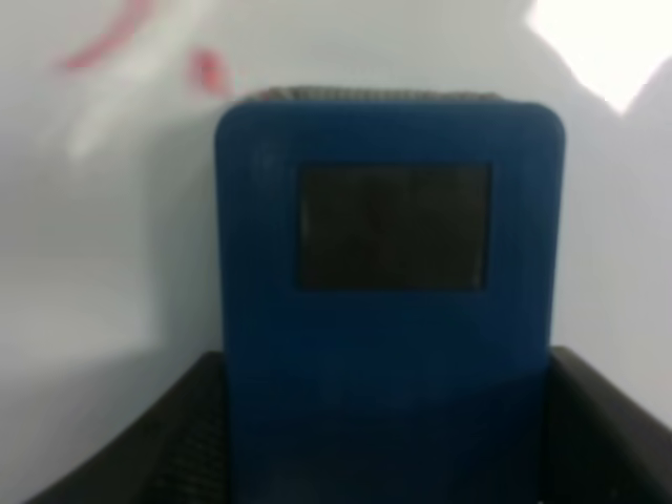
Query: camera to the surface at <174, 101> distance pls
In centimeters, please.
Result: 11.5 centimeters.
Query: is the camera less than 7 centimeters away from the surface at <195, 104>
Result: No.
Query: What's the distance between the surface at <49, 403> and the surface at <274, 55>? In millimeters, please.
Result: 78 millimeters.
